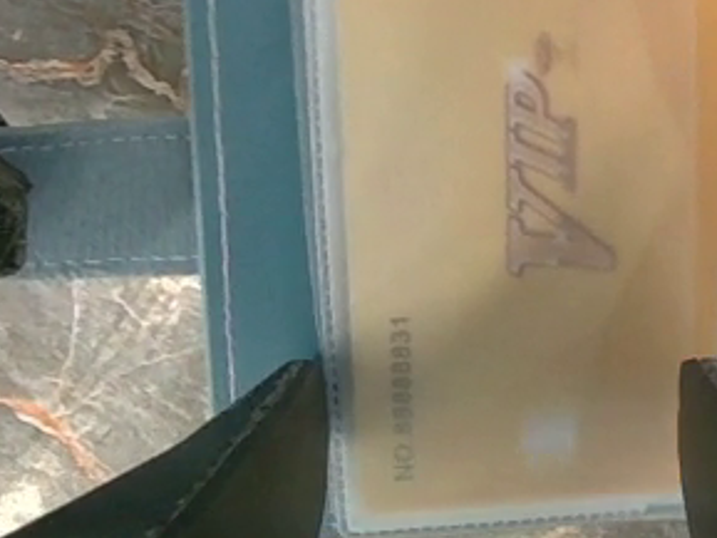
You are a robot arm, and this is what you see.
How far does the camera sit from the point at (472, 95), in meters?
0.140 meters

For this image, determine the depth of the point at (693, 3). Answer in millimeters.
137 millimeters

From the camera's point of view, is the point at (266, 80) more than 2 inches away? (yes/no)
Yes

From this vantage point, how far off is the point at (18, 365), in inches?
7.8 inches

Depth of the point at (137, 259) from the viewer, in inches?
5.7 inches

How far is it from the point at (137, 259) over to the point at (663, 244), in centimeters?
7.0 centimeters

